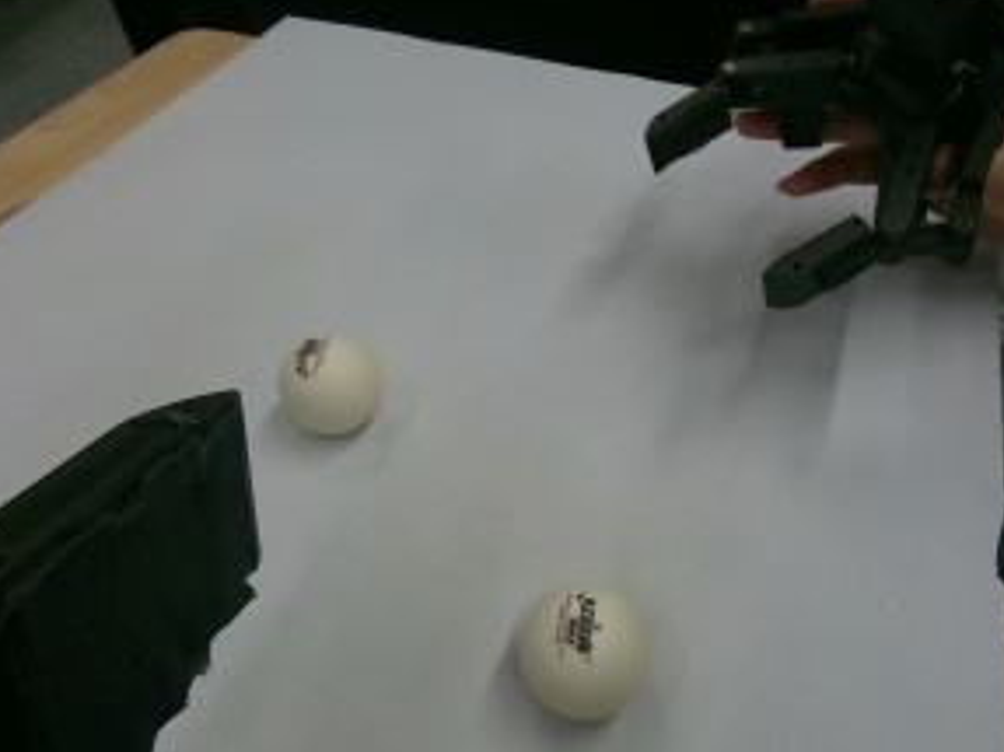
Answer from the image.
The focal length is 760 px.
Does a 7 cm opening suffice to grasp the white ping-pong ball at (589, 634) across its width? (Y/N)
Y
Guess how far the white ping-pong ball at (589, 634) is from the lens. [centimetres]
21.4 cm
